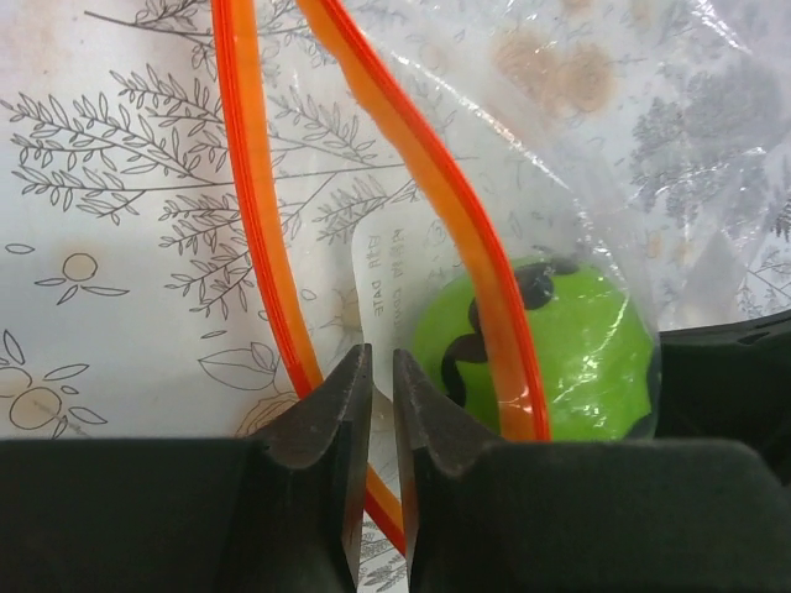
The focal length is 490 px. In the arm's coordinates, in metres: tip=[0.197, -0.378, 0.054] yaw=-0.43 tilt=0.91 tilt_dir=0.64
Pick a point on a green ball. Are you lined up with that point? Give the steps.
Green ball: pixel (597, 352)
Going straight down, the gripper lands at: (333, 340)
Error right in the picture: about 0.050 m
Error up in the picture: about 0.004 m
Picture right, in the arm's axes = (cos(yaw), sin(yaw)) = (cos(-0.43), sin(-0.43)) = (0.909, -0.417)
Picture up, in the arm's axes = (-sin(yaw), cos(yaw)) = (0.417, 0.909)
Move = error right * picture right + error up * picture up = 0.050 * (0.909, -0.417) + 0.004 * (0.417, 0.909) = (0.047, -0.017) m
Goal = tip + move = (0.197, -0.378) + (0.047, -0.017) = (0.244, -0.395) m
Length of the move = sqrt(0.047^2 + (-0.017)^2) = 0.050 m
Lined up (within 0.02 m)? 0.050 >= 0.02, so no
